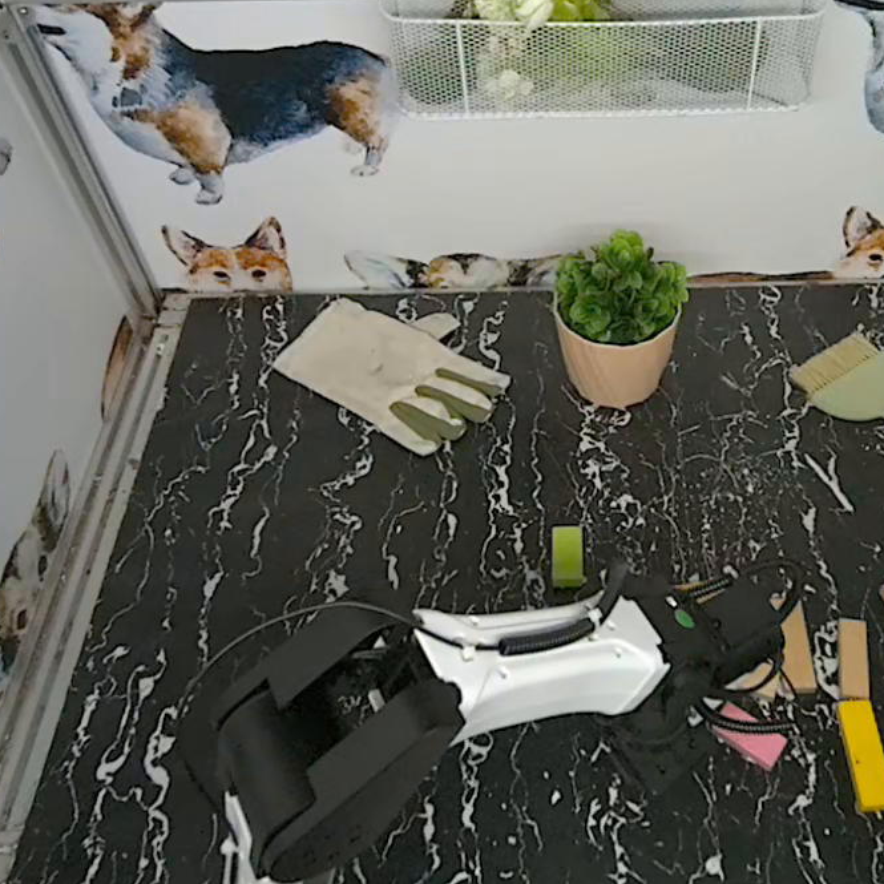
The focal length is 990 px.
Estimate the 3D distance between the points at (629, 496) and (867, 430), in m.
0.283
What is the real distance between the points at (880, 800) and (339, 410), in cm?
68.1
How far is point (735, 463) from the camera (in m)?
1.078
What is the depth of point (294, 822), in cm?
47.1
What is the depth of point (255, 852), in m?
0.495
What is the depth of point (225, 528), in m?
1.032
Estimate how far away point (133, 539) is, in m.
1.022
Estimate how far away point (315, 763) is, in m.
0.487
